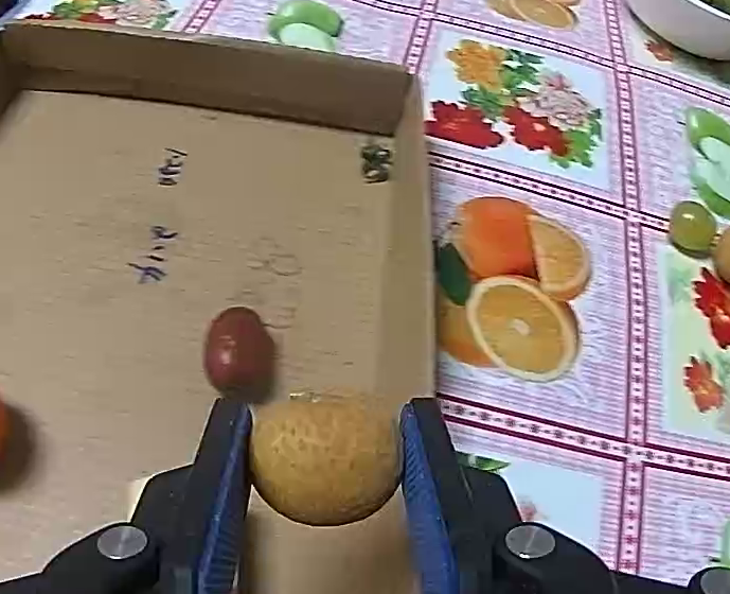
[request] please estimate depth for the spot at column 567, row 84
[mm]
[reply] 341 millimetres.
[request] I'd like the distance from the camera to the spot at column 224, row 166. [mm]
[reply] 271 millimetres.
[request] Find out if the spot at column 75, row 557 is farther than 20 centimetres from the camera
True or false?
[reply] False.
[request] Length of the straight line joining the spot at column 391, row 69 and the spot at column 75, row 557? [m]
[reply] 0.243 metres.
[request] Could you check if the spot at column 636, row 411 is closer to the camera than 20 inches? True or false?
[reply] True.
